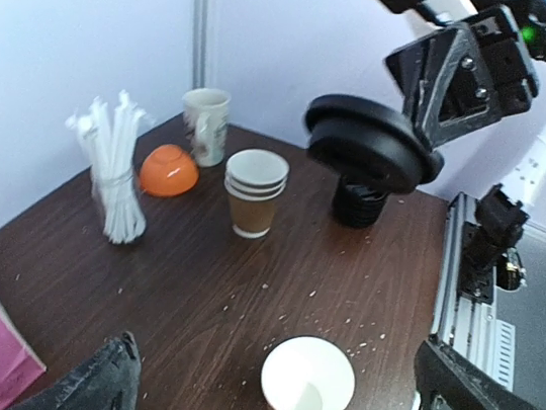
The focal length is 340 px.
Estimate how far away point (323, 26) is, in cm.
68.2
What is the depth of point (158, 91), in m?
0.784
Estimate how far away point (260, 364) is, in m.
0.372
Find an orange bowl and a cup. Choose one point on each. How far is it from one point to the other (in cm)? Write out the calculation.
Orange bowl: at (168, 172), depth ~ 59.4 cm
Cup: at (206, 105), depth ~ 60.1 cm
Difference in the image plane ~ 14.0 cm
Depth difference = 60.1 - 59.4 = 0.7 cm
Total distance = sqrt(difference in the image plane**2 + depth difference**2) = sqrt(14.0**2 + 0.7**2) = 14.0 cm
